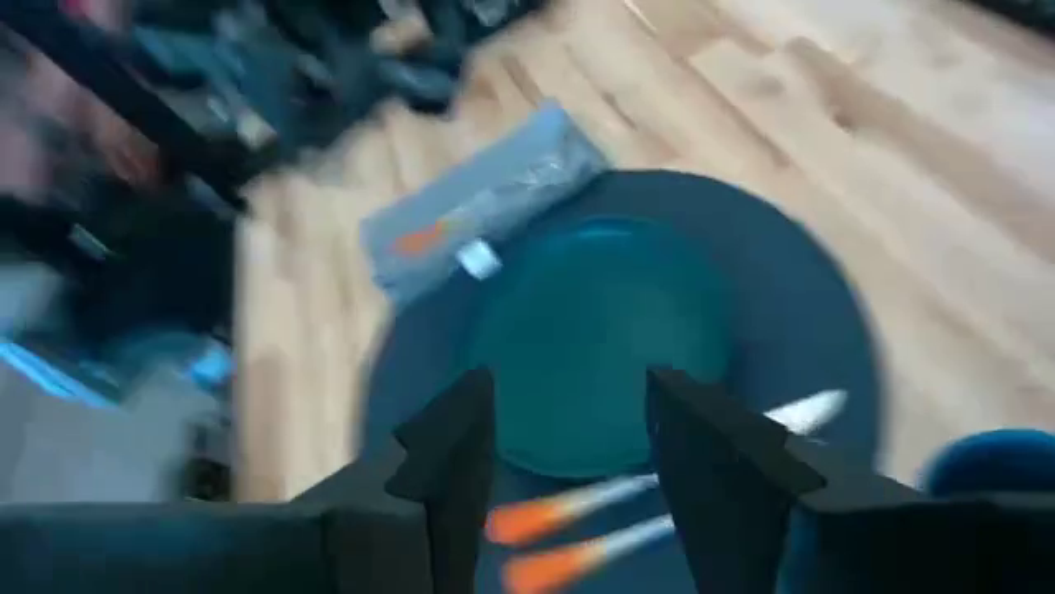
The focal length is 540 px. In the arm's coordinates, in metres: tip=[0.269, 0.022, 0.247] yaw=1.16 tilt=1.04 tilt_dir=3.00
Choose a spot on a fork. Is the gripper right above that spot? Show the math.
Fork: pixel (569, 509)
Spot straight below the gripper: (726, 574)
Error right in the image ≈ -0.089 m
Error up in the image ≈ 0.043 m
Image right, in the arm's axes = (cos(yaw), sin(yaw)) = (cos(1.16), sin(1.16)) = (0.399, 0.917)
Image up, in the arm's axes = (-sin(yaw), cos(yaw)) = (-0.917, 0.399)
Move = error right × image right + error up × image up = -0.089 × (0.399, 0.917) + 0.043 × (-0.917, 0.399) = (-0.075, -0.064) m
Target = tip + move = (0.269, 0.022) + (-0.075, -0.064) = (0.194, -0.042) m
Length of the move = √((-0.075)² + (-0.064)²) = 0.099 m
Lined up (within 0.02 m)? 0.099 ≥ 0.02, so no
